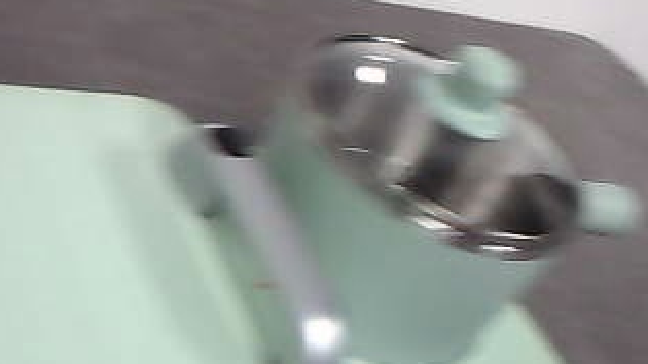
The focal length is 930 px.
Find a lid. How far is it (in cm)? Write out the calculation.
Location: (420, 124)
Endpoints: (315, 53), (576, 210)
Size in the image = √((576 − 315)² + (210 − 53)²) = 305 px
Real size ≈ 15.0 cm
Distance from the camera = focal length × real size ÷ size in the image = 930 × 15.0 ÷ 305 = 45.7 cm
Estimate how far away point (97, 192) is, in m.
0.40
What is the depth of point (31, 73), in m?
0.61
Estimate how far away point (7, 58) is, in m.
0.61
